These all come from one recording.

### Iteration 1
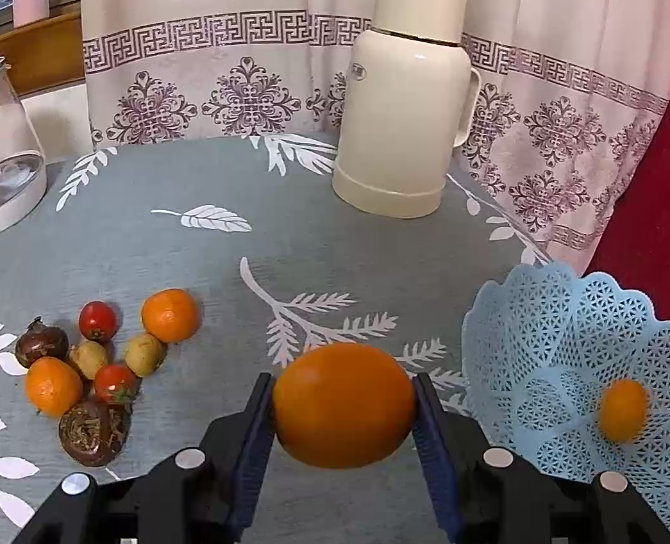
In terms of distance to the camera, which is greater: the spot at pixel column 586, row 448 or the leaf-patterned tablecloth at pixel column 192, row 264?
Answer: The leaf-patterned tablecloth at pixel column 192, row 264.

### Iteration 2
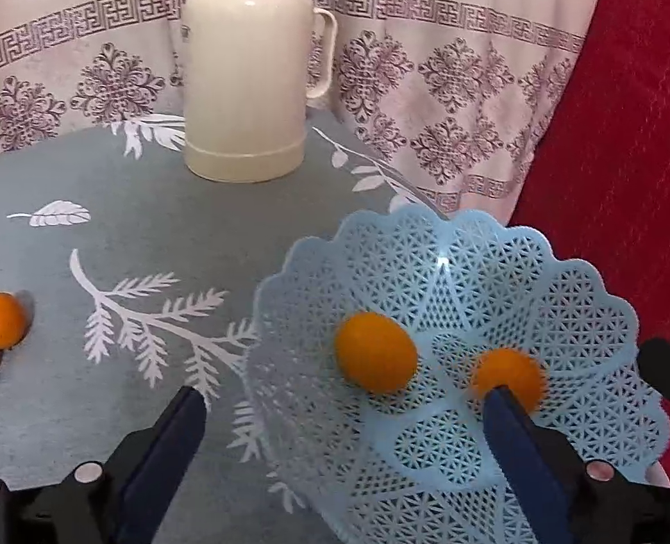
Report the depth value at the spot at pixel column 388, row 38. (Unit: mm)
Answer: Around 621 mm.
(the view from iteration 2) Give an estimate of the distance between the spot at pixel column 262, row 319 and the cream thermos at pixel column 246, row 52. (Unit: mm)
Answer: Around 235 mm.
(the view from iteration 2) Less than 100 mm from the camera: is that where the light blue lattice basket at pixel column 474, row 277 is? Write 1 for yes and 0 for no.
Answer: 0
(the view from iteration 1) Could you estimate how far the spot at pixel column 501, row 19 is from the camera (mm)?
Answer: Around 472 mm.
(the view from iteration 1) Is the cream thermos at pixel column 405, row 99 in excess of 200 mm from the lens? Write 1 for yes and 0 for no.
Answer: 1
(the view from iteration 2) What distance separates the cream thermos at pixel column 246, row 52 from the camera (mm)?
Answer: Around 285 mm.
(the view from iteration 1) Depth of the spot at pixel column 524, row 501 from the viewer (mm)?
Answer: Around 58 mm.
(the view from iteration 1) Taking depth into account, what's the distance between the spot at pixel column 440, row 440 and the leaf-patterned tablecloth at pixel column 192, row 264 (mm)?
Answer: Around 273 mm.
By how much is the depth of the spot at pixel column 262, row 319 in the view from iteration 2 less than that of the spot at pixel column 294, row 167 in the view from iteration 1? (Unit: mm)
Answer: 293 mm.
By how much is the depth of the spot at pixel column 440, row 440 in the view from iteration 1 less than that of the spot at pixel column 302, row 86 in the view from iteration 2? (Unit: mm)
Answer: 259 mm.
